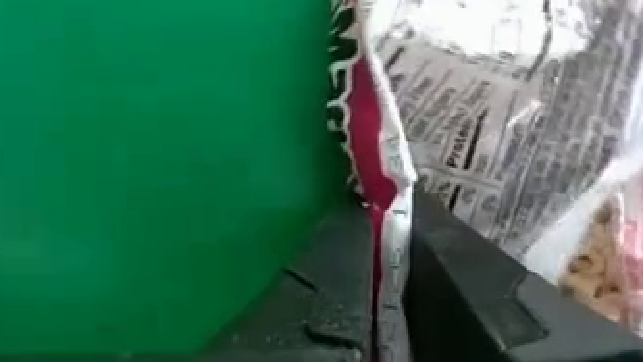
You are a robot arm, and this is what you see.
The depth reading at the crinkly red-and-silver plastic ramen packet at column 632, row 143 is twelve centimetres.
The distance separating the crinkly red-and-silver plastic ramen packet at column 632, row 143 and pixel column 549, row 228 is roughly two centimetres.
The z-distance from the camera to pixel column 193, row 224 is eleven centimetres.
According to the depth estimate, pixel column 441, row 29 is eleven centimetres from the camera.
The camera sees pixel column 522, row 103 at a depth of eleven centimetres.
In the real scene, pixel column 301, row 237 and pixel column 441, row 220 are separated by three centimetres, point to point.
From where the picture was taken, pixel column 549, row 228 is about eleven centimetres away.
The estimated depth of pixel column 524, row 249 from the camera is eleven centimetres.
